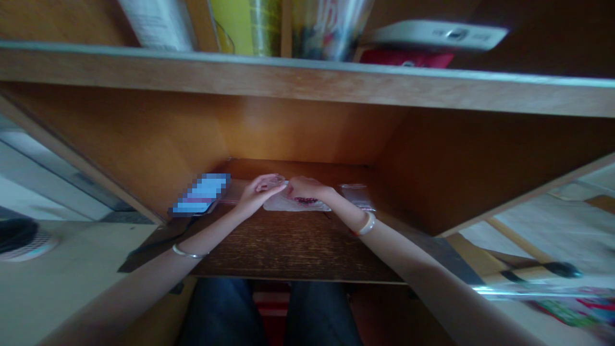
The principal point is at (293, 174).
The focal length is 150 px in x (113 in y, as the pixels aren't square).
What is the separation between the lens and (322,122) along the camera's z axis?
1.526 feet

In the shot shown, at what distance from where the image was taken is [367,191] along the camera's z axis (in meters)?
0.43

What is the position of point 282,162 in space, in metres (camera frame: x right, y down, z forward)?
(-0.043, -0.062, 0.604)

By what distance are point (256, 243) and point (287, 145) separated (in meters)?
0.39

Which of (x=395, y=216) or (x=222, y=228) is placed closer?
(x=222, y=228)

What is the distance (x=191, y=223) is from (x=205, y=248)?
89 millimetres

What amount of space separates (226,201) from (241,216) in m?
0.11

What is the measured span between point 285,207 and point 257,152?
307 millimetres

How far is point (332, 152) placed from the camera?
1.825 feet

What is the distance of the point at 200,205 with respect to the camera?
0.33 m

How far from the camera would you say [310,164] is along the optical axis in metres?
0.61

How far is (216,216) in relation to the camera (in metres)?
0.33

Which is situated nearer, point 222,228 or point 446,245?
point 222,228

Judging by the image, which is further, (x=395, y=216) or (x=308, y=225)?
(x=395, y=216)

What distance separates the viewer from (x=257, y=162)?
0.59 m

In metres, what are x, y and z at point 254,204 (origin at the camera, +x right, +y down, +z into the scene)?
(-0.077, 0.081, 0.303)

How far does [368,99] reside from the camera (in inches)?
4.73

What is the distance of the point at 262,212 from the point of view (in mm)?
363

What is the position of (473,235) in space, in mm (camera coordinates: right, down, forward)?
(486, 220, 415)

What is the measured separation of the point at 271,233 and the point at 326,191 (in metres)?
0.16

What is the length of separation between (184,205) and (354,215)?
0.35 meters
